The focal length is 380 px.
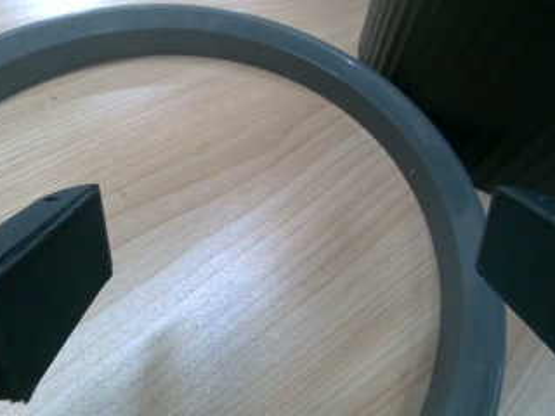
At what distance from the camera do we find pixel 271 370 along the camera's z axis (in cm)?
13.4

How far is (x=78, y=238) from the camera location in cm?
7.9

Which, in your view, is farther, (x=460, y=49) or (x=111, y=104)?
(x=111, y=104)

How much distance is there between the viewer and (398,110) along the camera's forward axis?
0.184m

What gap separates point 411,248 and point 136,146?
13.5 centimetres

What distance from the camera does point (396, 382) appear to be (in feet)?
0.449

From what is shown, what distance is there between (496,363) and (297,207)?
95mm

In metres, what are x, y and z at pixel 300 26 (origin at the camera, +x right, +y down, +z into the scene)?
(0.015, -0.117, 0.242)

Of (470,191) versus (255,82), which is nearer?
(470,191)

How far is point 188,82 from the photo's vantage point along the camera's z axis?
203 mm

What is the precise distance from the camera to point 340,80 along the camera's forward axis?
0.197 metres

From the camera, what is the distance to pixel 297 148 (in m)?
0.188

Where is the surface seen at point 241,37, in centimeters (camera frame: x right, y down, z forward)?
(-1.9, -9.3, 20.4)

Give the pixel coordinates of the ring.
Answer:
(425, 182)

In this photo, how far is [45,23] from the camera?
184 millimetres

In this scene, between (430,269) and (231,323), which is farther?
(430,269)

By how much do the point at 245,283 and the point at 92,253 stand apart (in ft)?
0.240

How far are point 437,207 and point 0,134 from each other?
20.2 centimetres
